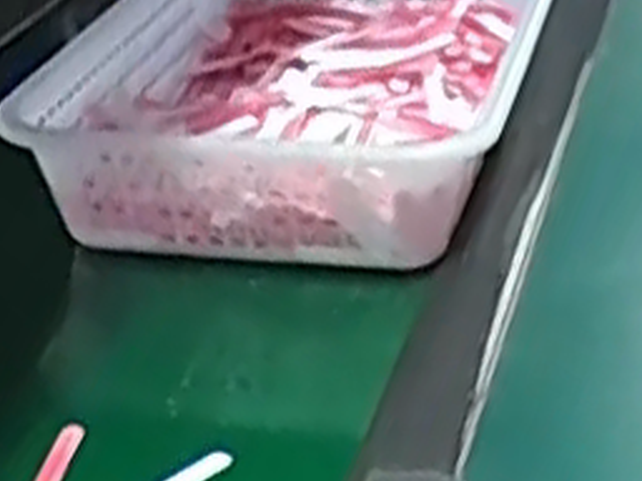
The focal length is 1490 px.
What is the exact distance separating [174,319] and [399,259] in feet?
0.416

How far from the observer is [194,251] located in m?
0.792

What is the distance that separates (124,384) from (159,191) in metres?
0.110

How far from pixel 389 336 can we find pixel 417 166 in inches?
3.83

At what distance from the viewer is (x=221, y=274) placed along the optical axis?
2.595ft

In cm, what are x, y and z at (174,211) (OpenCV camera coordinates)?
(-7.7, -1.5, 77.6)

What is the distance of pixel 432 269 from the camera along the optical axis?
77.8 centimetres

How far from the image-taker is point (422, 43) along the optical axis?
2.993ft

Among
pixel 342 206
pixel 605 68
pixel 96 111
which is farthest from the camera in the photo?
pixel 605 68

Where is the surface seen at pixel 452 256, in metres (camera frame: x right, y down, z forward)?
(0.069, 0.009, 0.784)

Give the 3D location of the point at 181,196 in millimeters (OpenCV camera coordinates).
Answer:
(-72, -23, 770)

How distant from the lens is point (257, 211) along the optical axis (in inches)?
30.20

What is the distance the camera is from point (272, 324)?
78.2 centimetres

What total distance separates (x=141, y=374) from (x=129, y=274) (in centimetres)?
5.5

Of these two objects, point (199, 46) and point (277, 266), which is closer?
point (277, 266)

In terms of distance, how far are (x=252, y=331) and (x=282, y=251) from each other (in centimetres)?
4.5

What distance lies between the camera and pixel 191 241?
788mm

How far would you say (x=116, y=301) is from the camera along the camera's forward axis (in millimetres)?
798

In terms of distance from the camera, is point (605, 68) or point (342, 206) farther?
point (605, 68)

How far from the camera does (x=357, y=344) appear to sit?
77.8 centimetres

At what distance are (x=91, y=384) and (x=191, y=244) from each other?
9.6 centimetres

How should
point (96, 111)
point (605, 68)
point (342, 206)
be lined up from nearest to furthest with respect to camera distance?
1. point (342, 206)
2. point (96, 111)
3. point (605, 68)

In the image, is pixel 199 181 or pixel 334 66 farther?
pixel 334 66
